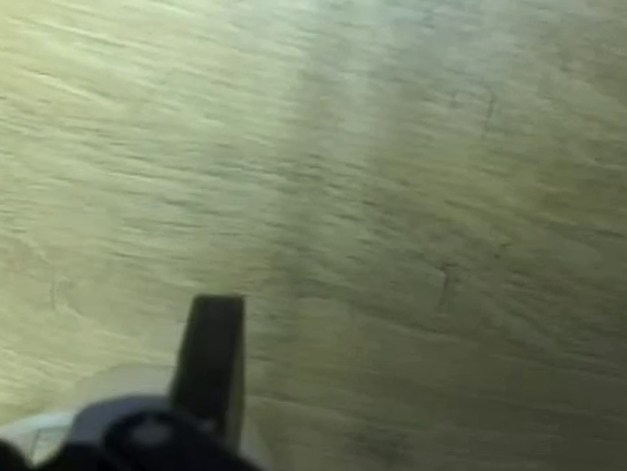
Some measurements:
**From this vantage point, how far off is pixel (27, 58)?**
0.322 meters

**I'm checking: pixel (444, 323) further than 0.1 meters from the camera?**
Yep

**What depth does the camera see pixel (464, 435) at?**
0.344 meters

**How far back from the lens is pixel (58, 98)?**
0.324 meters

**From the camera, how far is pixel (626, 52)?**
0.316 meters

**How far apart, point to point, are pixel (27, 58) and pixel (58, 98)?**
0.015 meters

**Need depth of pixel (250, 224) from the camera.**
0.331 meters

